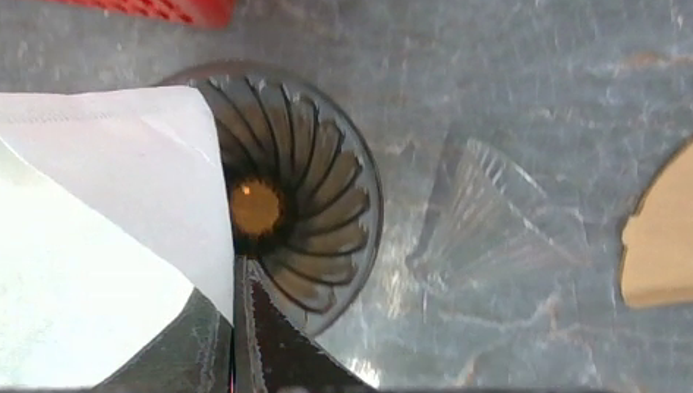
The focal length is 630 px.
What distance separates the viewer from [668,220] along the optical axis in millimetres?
426

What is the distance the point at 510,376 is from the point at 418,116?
0.585 ft

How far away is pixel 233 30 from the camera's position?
1.385 ft

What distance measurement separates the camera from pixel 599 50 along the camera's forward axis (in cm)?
42.8

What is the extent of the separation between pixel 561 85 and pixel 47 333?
367mm

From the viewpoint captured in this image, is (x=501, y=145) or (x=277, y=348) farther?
(x=501, y=145)

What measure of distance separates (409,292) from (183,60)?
217 mm

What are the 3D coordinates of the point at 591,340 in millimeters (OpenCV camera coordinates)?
(153, 92, 430)

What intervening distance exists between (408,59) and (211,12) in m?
0.135

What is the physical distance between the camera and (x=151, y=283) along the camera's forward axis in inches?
5.51

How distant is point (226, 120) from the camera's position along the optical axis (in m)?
0.260

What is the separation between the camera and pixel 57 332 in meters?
0.142

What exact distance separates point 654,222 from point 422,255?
142mm

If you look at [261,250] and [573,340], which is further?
[573,340]

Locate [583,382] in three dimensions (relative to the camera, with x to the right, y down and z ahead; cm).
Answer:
(14.8, 11.9, 43.1)

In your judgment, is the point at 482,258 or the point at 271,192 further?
the point at 482,258

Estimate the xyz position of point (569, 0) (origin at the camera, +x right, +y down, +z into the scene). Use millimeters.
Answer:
(138, -124, 427)

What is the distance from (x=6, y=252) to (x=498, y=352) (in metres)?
0.352

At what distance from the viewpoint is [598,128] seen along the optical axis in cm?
42.8

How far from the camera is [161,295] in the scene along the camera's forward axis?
0.140 m

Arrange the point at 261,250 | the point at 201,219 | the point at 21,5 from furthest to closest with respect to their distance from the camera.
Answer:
the point at 21,5 → the point at 261,250 → the point at 201,219

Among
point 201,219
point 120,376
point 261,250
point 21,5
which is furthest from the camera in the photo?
point 21,5

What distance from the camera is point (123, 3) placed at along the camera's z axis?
360 millimetres
